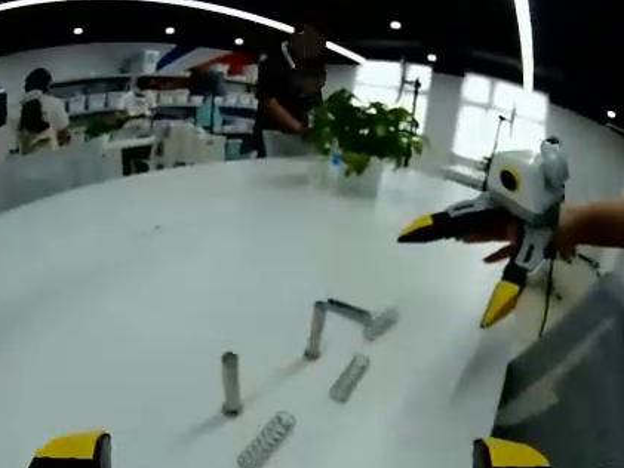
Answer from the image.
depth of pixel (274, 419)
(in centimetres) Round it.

Pixel (274, 419) sits about 20 centimetres away.

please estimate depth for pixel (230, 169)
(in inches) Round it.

That's 46 inches.

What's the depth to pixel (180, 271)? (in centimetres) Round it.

Depth: 40 centimetres.

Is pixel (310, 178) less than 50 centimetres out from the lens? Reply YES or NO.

NO

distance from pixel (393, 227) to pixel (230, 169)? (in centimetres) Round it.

73 centimetres

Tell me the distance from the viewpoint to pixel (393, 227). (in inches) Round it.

Approximately 28 inches.

